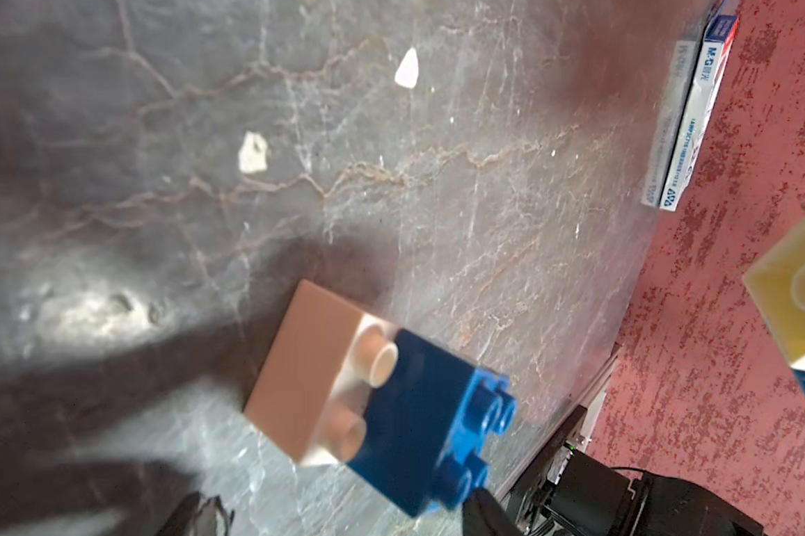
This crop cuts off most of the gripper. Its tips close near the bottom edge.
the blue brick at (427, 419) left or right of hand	Right.
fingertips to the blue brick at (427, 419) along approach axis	0.4 inches.
